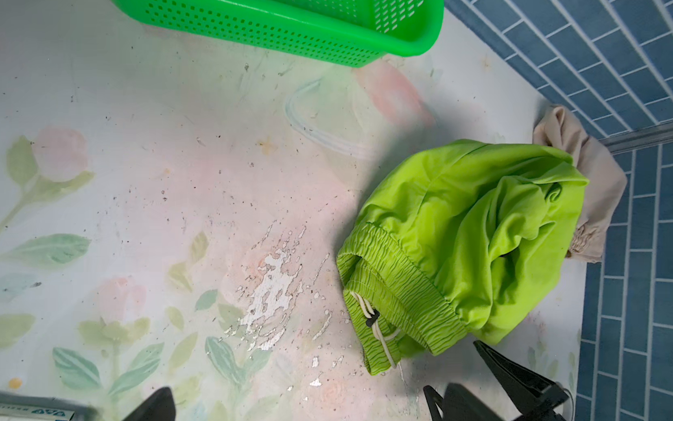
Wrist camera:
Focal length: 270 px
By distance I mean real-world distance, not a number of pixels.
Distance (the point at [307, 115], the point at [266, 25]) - 10.5 cm
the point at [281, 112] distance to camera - 34.4 cm
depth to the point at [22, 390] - 19.4 cm
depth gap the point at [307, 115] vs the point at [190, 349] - 10.0 cm
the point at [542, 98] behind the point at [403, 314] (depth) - 34.0 cm
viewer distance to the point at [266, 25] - 27.7 cm
